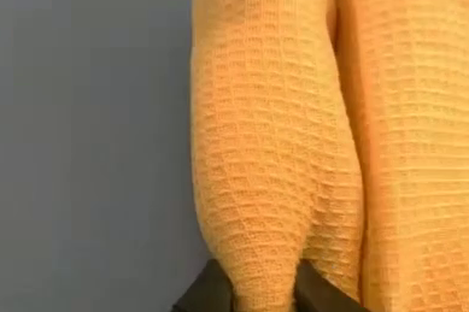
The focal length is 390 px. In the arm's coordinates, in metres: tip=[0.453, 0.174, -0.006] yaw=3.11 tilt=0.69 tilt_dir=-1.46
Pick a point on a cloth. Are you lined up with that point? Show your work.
Cloth: at (400, 107)
Where the gripper would land if it went straight down: (264, 274)
Error right in the picture ≈ 0.039 m
Error up in the picture ≈ 0.044 m
Picture right, in the arm's axes = (cos(yaw), sin(yaw)) = (cos(3.11), sin(3.11)) = (-1.000, 0.032)
Picture up, in the arm's axes = (-sin(yaw), cos(yaw)) = (-0.032, -1.000)
Move = error right × picture right + error up × picture up = 0.039 × (-1.000, 0.032) + 0.044 × (-0.032, -1.000) = (-0.040, -0.043) m
New position = tip + move = (0.453, 0.174) + (-0.040, -0.043) = (0.413, 0.131) m
Distance to move = √((-0.040)² + (-0.043)²) = 0.059 m
Lined up (within 0.02 m)? 0.059 ≥ 0.02, so no
